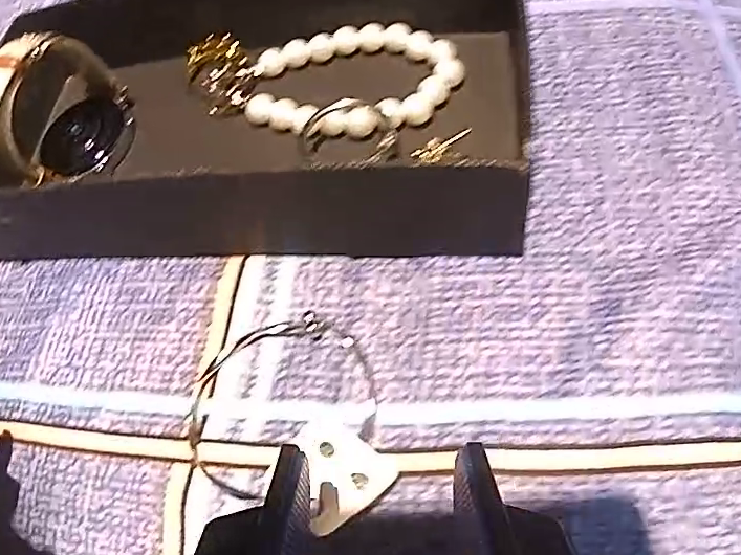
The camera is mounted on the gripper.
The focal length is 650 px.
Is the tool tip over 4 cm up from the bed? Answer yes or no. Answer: No.
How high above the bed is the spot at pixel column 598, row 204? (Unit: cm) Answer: Its height is 0.0 cm.
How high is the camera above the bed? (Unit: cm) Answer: It's 15.6 cm up.
